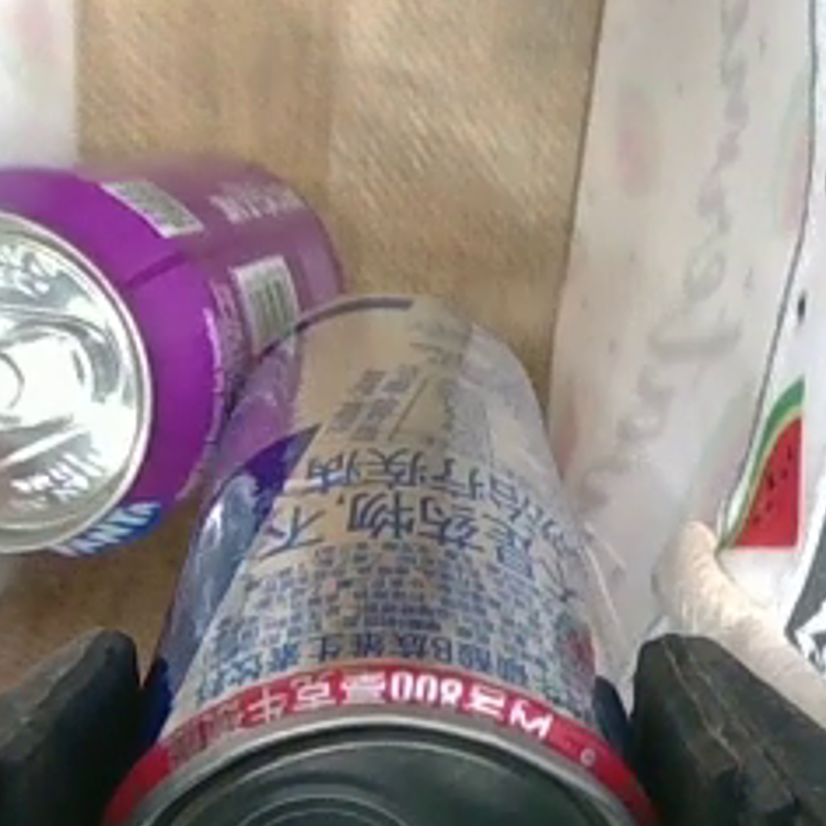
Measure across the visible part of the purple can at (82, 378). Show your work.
Physical size ≈ 6.0 cm
Opposite edges: (82, 176), (82, 551)
Apparent size = 551 - 176 = 375 px
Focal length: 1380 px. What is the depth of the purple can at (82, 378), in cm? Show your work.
Depth = focal length * physical size / apparent size = 1380 * 6.0 / 375 = 22.1 cm
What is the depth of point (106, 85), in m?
0.30
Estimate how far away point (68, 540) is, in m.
0.22
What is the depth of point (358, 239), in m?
0.32
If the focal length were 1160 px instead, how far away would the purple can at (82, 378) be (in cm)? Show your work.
Depth = focal length * physical size / apparent size = 1160 * 6.0 / 375 = 18.6 cm
